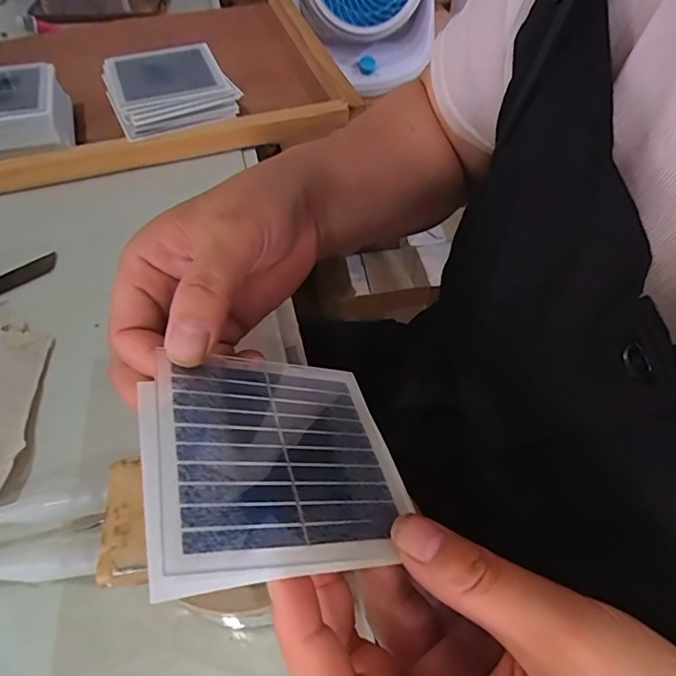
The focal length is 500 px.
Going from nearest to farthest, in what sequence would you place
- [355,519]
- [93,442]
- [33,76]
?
[355,519], [93,442], [33,76]

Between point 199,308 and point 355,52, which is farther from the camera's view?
point 355,52

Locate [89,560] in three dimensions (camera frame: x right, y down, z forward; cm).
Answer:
(-10.1, 9.1, 20.4)

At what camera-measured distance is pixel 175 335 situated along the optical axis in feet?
0.634

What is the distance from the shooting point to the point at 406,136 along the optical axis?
0.330 metres

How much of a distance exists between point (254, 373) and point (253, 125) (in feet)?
1.065

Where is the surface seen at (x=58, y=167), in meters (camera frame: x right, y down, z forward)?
(-0.235, -0.143, 0.424)

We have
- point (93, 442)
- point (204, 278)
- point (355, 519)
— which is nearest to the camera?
point (355, 519)

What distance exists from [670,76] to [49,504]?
29.2 centimetres

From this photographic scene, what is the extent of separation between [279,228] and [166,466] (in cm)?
11.3

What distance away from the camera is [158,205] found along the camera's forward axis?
18.36 inches

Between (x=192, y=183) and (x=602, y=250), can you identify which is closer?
(x=602, y=250)

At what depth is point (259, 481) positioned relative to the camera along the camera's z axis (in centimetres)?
16.9

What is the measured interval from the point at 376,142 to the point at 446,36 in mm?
77

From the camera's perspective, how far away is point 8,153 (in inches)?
16.11

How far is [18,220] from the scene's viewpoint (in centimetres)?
42.4

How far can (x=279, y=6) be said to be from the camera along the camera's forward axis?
1.979 feet

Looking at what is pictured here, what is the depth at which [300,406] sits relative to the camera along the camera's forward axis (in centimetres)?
20.6

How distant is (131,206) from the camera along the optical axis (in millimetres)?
454

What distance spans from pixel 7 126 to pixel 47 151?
32 millimetres

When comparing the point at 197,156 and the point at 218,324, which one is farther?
the point at 197,156

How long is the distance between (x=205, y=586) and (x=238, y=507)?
2.6cm

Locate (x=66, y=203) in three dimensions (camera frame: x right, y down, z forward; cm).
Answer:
(-23.3, -11.5, 43.3)
